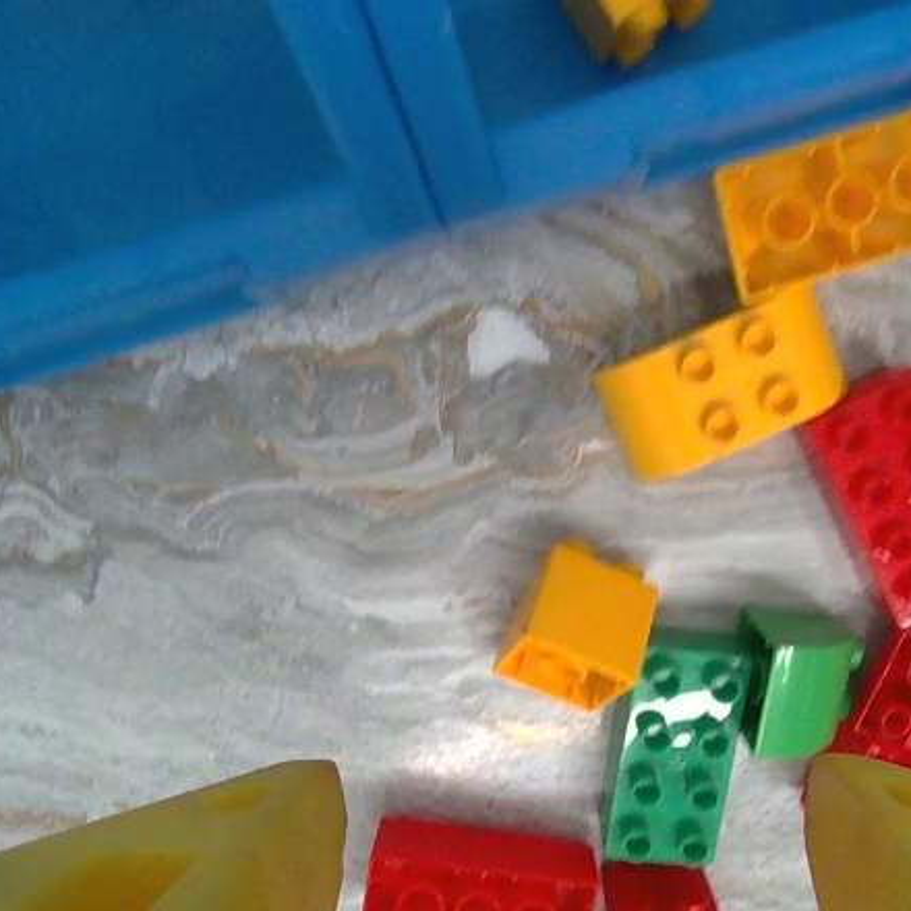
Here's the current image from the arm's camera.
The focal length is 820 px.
If the camera photo were rotated 360 degrees, which side of the yellow brick at (833, 206) would the green brick at (678, 725) appear on: left or right?
[a] left
[b] right
[a] left
Sweeping across the picture rightward, which of the yellow brick at (833, 206) or the green brick at (678, 725) gets touched first?
[a] the green brick
[b] the yellow brick
[a] the green brick
Taking the top-left corner as the origin, which would have the maximum y pixel coordinate, the green brick at (678, 725) or the yellow brick at (833, 206)?
[a] the green brick
[b] the yellow brick
[a] the green brick
